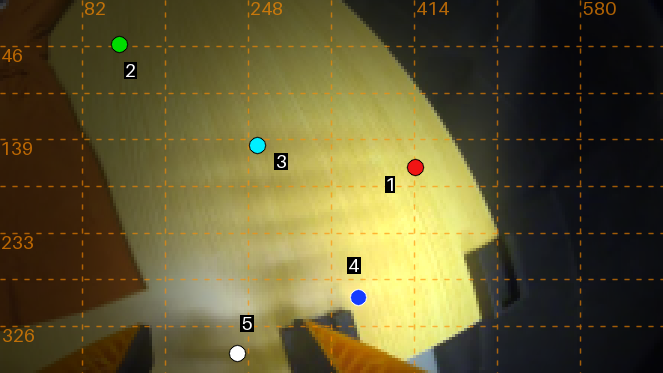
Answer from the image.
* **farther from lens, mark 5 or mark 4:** mark 4
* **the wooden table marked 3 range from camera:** 28.8cm
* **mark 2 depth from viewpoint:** 30.5cm
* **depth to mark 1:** 31.9cm
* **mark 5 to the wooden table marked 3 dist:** 20.5cm
